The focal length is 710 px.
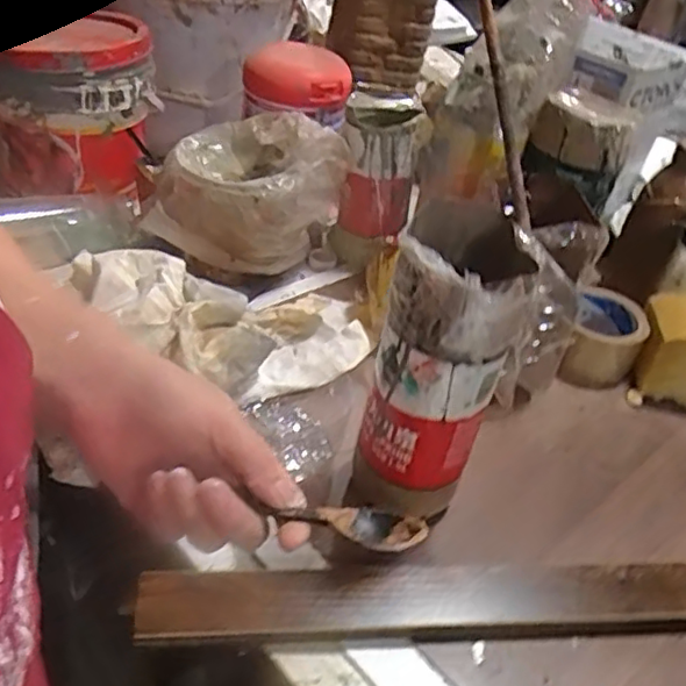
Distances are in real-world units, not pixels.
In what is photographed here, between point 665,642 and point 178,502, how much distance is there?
376 millimetres

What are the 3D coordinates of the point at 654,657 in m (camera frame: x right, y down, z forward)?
(0.217, 0.220, 0.493)

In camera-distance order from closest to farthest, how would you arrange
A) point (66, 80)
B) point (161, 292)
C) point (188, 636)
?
point (188, 636)
point (161, 292)
point (66, 80)

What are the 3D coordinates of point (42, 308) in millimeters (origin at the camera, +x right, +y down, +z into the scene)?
(-156, -18, 366)

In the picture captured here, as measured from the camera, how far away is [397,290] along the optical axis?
450 millimetres

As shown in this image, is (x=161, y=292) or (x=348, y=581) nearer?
(x=348, y=581)

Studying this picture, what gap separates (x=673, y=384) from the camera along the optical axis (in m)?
0.702

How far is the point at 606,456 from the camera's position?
25.70 inches

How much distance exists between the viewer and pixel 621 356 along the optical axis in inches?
30.23

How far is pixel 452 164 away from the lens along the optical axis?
746 millimetres

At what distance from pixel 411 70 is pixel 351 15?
0.386 ft

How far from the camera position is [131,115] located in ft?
2.697

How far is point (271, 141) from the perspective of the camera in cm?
77.4

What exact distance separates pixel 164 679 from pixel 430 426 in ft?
3.314

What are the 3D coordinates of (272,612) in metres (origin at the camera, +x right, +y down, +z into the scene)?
(-0.046, 0.177, 0.464)

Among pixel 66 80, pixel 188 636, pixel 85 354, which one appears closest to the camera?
pixel 85 354

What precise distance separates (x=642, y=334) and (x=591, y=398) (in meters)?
0.093

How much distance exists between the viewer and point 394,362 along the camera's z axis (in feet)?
1.559

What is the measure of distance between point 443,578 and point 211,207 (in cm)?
42.7

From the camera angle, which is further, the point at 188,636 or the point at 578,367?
the point at 578,367

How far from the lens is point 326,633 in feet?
1.524

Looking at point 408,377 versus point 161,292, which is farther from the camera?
point 161,292

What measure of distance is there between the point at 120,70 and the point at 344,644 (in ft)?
2.056
